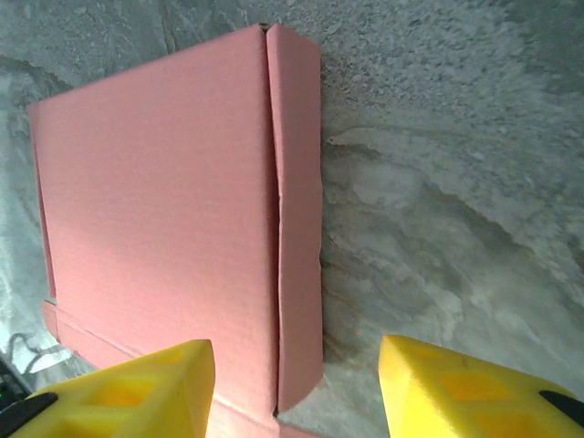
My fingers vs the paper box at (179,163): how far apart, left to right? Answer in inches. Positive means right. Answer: -2
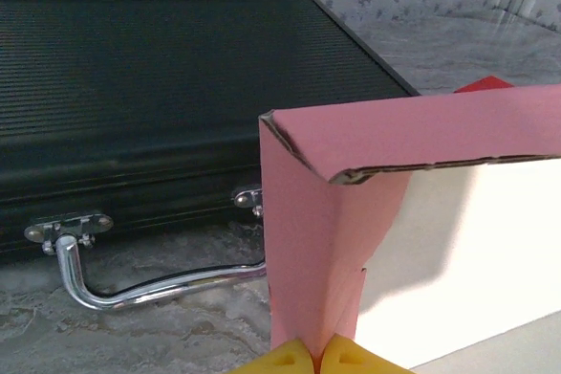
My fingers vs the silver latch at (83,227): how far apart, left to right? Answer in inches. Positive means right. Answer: -4
